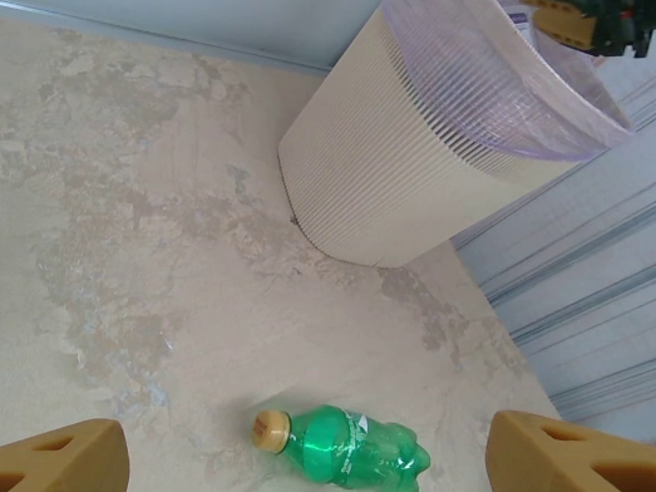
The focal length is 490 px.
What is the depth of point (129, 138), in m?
0.490
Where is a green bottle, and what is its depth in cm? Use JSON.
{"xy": [349, 451], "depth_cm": 37.8}
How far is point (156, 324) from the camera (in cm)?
40.0
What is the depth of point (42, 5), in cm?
54.8
